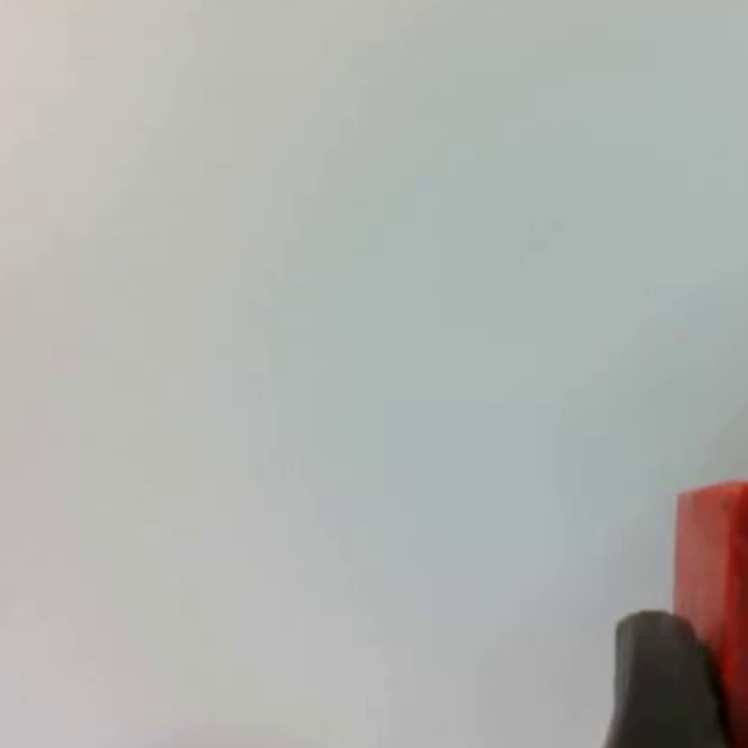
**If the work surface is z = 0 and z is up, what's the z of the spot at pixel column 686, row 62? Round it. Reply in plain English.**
Measured up from the work surface, the spot at pixel column 686, row 62 is at 0.00m.

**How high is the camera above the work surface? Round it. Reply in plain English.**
The camera is 0.29m above the work surface.

